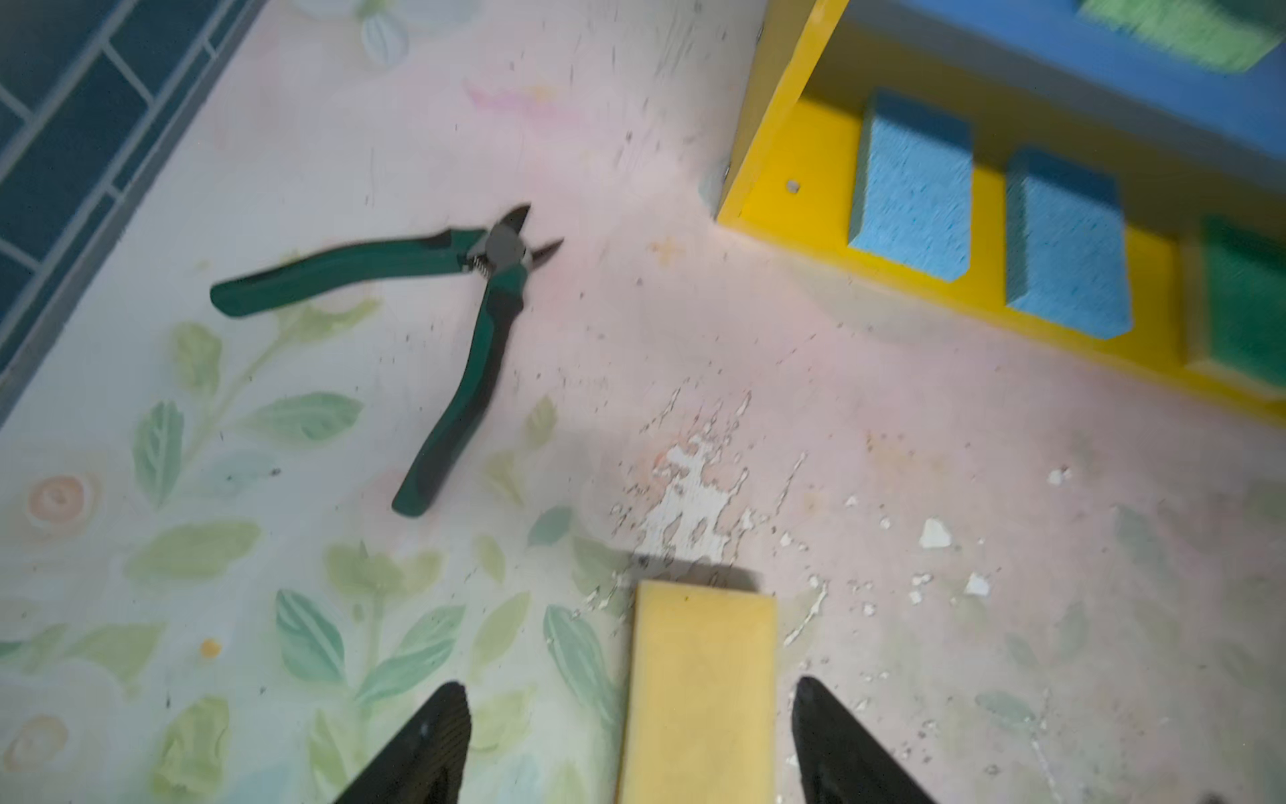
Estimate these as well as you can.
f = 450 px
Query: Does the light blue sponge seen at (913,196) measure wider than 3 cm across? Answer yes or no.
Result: Yes
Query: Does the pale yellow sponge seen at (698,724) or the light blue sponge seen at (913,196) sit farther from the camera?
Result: The light blue sponge
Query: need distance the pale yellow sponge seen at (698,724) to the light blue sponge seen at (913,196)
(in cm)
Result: 32.5 cm
